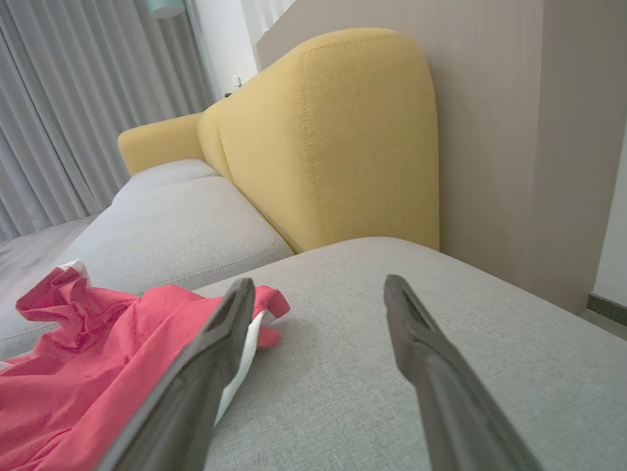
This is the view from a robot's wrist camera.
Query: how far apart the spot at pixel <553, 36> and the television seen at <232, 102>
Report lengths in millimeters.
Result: I don't see the television anywhere in the frame.
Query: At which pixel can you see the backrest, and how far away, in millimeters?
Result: <328, 137>, 571 mm
